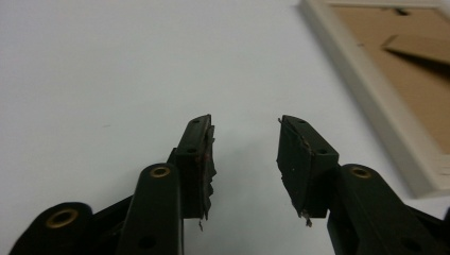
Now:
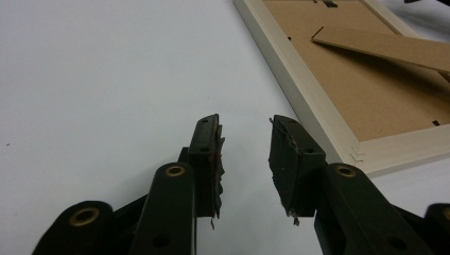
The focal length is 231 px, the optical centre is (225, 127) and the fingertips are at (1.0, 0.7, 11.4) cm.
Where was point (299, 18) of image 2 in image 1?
[369, 26]
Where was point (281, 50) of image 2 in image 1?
[352, 56]
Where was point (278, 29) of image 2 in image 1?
[348, 35]
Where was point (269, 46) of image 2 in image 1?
[338, 52]
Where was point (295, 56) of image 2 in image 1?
[366, 64]
